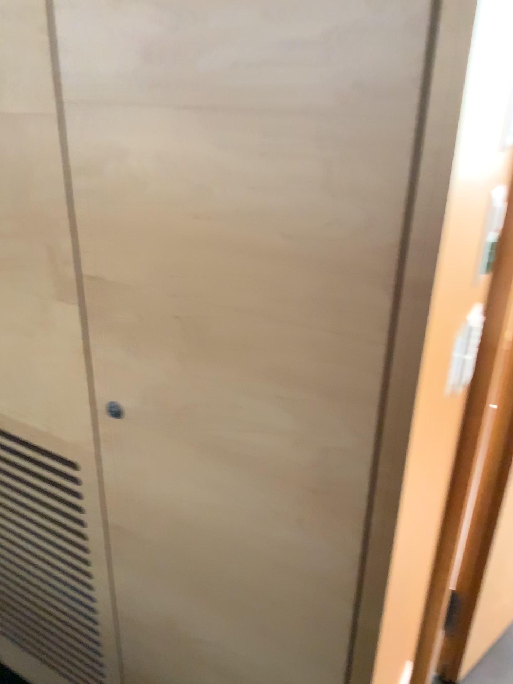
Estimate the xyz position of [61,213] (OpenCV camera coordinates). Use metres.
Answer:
(-0.31, -0.19, 0.91)

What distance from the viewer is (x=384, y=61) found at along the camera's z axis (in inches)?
23.3

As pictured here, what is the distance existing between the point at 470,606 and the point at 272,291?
49.6 inches

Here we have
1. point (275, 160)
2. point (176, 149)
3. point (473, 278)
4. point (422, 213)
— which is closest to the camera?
point (422, 213)

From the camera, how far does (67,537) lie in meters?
1.26

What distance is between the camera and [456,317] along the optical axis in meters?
0.91

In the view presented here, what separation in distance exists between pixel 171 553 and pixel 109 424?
274 millimetres

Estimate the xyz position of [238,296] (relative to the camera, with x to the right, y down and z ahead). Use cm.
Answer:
(-2, -5, 79)

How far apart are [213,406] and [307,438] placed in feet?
0.53

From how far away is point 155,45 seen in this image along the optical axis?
72 cm

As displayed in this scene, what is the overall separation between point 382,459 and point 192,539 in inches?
17.4

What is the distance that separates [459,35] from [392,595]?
0.92 meters

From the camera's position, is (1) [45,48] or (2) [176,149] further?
(1) [45,48]

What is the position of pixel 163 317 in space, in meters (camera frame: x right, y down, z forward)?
(-0.14, -0.03, 0.88)

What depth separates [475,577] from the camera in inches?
60.6

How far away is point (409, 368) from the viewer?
0.70 m

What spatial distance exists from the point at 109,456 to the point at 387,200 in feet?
2.34

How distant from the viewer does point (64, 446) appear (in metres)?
1.14

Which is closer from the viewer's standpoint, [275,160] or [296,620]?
[275,160]

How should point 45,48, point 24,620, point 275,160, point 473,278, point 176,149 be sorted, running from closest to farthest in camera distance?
1. point 275,160
2. point 176,149
3. point 45,48
4. point 473,278
5. point 24,620

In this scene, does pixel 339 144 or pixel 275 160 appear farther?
pixel 275 160

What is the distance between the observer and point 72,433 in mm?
1109

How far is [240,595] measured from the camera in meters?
1.01
